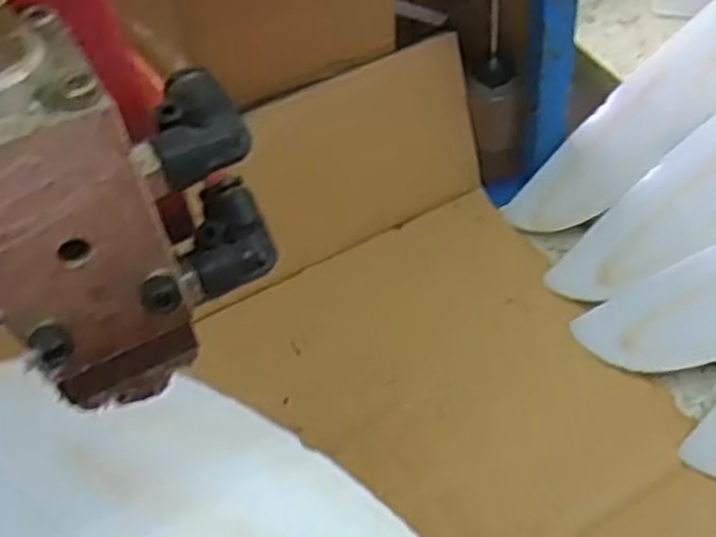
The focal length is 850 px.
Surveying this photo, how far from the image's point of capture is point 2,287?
0.172m

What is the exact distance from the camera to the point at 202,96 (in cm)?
19.6

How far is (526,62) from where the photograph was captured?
22.78 inches

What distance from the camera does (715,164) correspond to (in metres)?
0.555

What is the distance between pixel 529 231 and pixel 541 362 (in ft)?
0.360

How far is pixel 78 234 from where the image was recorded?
0.173 m

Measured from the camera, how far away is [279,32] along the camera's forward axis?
1.736 ft

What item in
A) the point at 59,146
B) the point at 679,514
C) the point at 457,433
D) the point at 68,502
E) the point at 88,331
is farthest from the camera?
the point at 457,433

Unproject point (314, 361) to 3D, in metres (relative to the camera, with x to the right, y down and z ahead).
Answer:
(-0.027, 0.061, 0.572)

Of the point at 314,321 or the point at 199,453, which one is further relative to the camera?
the point at 314,321

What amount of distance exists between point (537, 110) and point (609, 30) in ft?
0.405

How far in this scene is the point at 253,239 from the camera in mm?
222

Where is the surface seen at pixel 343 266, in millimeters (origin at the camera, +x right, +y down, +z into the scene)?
(-8, -2, 623)

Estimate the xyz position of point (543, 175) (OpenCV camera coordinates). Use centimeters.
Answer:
(14.1, -7.1, 63.0)

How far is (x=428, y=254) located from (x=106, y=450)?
0.344 meters

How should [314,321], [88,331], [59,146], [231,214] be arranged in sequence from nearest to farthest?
[59,146]
[88,331]
[231,214]
[314,321]

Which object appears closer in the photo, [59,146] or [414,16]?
[59,146]

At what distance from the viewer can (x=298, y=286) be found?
61.1cm

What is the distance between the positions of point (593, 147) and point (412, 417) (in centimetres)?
24.4

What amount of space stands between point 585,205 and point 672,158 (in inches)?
2.79

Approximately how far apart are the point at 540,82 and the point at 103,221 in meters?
0.457

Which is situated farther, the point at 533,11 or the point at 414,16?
the point at 414,16

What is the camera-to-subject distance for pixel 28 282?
0.174 m
